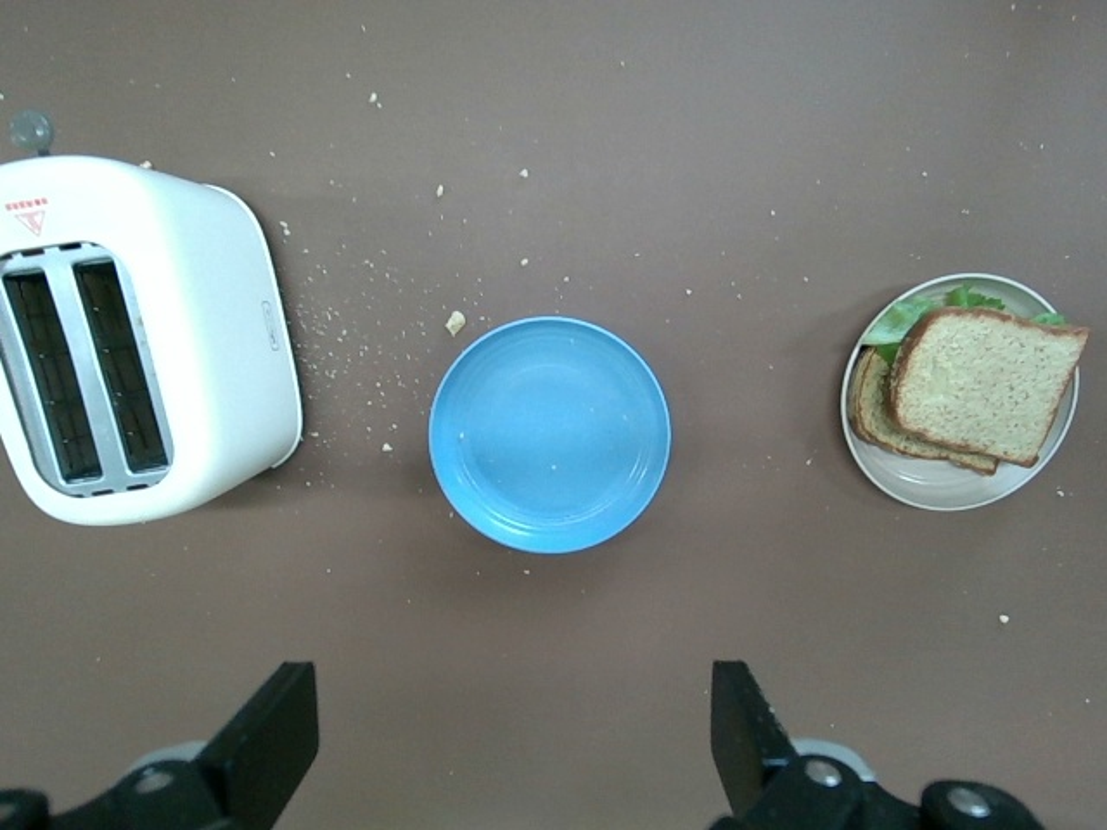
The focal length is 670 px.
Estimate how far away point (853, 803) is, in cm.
9.6
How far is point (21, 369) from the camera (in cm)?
39.9
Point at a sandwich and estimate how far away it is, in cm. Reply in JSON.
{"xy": [976, 383], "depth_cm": 50.5}
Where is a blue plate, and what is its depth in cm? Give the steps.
Location: (549, 431)
Endpoints: (465, 351), (634, 520)
Size in pixels = sqrt((634 - 465)^2 + (520 - 351)^2) = 239 px
Actual size: about 19.7 cm
Depth = focal length * actual size / size in pixels = 670 * 19.7 / 239 = 55.2 cm
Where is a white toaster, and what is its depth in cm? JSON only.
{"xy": [130, 339], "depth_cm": 41.7}
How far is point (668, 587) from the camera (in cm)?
59.7
